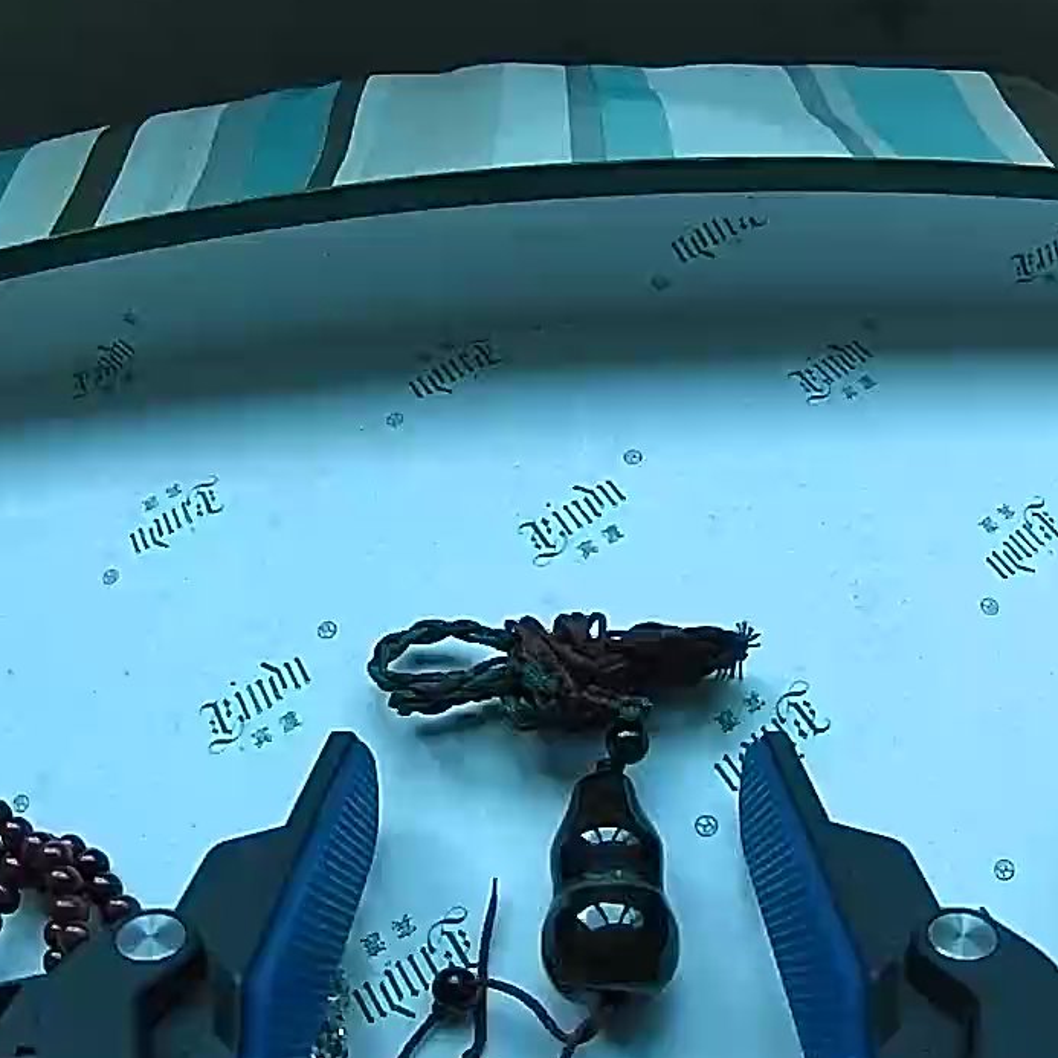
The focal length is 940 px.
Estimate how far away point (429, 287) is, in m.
0.176
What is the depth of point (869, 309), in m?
0.180
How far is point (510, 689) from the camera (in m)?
0.133
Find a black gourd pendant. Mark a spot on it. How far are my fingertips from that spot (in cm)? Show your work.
Where the fingertips would meet: at (557, 773), depth ≈ 13.1 cm
Black gourd pendant: at (608, 884), depth ≈ 11.0 cm
Ahead = object depth − fingertip depth = 11.0 − 13.1 = -2.1 cm
Right of the fingertips ≈ 0.6 cm
Down from the fingertips ≈ 0.9 cm
Straight-line distance = √(ahead² + right² + down²) = √((-2.1)² + 0.6² + 0.9²) = 2.4 cm
